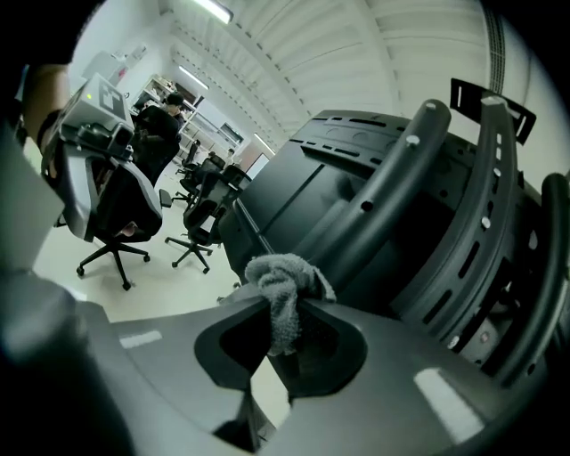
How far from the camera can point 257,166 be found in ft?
7.720

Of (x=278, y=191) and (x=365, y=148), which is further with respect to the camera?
(x=278, y=191)

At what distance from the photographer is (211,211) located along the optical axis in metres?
1.148

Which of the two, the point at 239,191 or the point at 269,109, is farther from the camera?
the point at 269,109

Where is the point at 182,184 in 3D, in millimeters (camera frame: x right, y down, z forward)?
(-1805, -746, 1939)

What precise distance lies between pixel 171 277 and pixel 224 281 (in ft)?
2.149

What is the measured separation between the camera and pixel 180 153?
3551mm

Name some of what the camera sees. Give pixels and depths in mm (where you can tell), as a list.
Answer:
- curved ribs (499, 206)
- grey cloth (283, 283): 94 mm

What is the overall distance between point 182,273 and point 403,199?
1.697 metres

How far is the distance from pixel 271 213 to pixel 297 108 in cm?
277.8

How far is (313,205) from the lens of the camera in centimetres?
30.4

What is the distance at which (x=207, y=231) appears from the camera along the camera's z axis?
118.4 cm

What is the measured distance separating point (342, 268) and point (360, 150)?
18.7cm

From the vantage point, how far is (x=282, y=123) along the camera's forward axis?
121.50 inches

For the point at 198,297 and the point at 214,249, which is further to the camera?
the point at 214,249

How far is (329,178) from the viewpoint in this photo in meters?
0.303

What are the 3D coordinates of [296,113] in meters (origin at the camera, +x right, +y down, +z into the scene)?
(0.198, -2.184, 2.108)

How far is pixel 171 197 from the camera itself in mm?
2060
